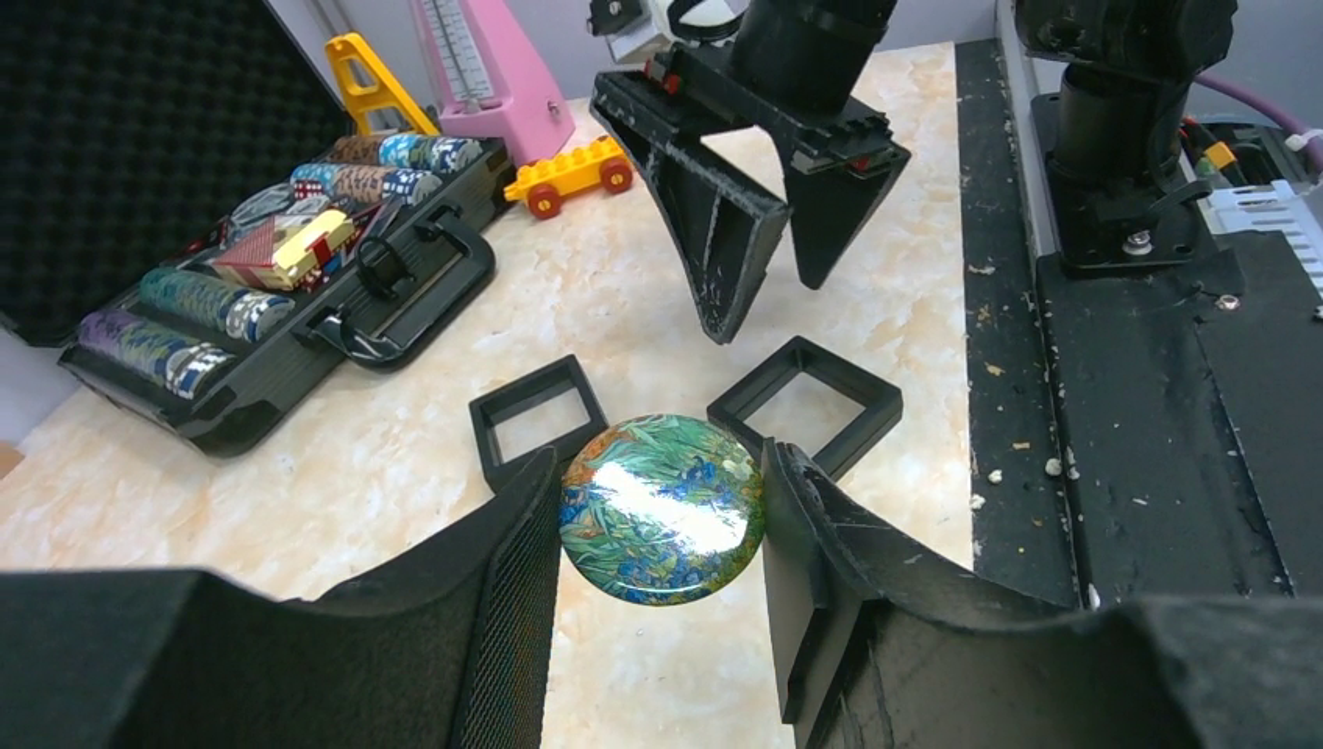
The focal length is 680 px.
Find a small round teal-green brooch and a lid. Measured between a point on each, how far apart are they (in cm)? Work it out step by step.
Small round teal-green brooch: pixel (663, 479), depth: about 13.2 cm
Lid: pixel (167, 113), depth: about 55.5 cm
Offset across the image: about 48.2 cm
Depth offset = 55.5 - 13.2 = 42.3 cm
Distance = sqrt(offset across the image^2 + depth offset^2) = sqrt(48.2^2 + 42.3^2) = 64.1 cm
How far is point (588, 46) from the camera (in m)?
0.75
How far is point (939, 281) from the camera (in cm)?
39.2
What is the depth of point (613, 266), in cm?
49.3
